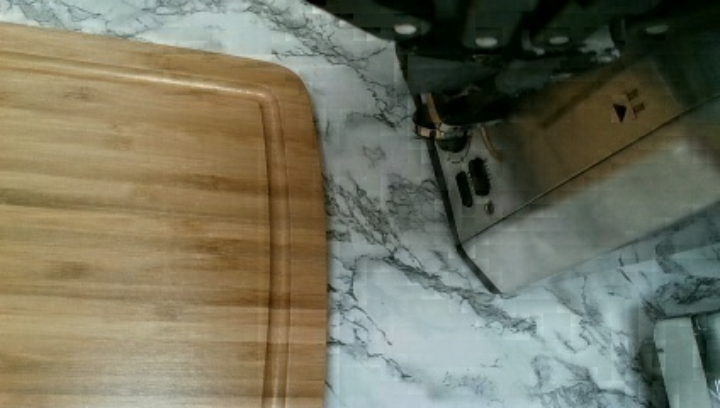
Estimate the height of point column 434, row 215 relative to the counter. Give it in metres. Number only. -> 0.000
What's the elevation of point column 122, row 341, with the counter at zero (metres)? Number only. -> 0.019
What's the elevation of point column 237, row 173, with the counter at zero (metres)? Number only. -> 0.018
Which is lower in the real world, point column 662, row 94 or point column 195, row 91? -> point column 195, row 91
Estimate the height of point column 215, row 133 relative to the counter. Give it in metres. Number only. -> 0.019
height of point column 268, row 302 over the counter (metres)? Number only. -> 0.017
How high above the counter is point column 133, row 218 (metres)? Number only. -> 0.019
